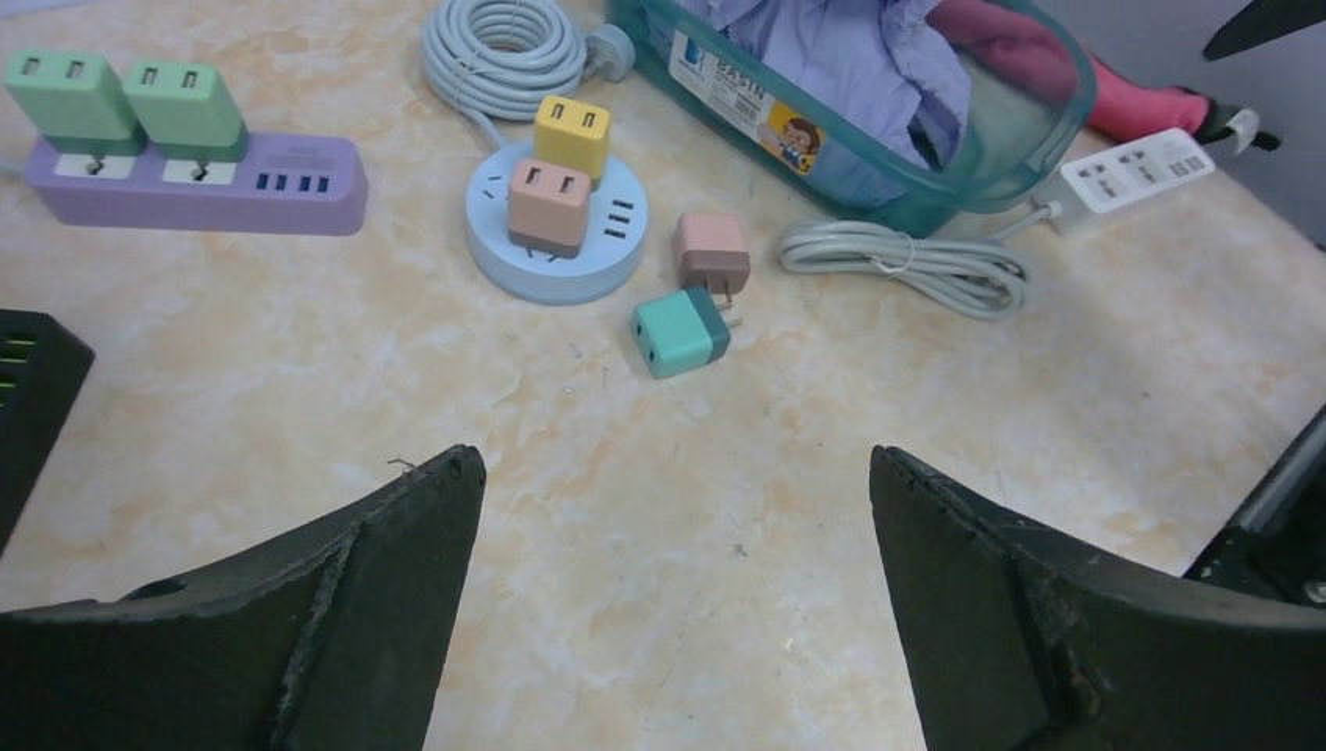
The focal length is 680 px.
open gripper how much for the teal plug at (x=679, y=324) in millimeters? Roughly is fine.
50
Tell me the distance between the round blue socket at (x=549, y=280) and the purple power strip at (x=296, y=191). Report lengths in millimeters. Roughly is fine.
148
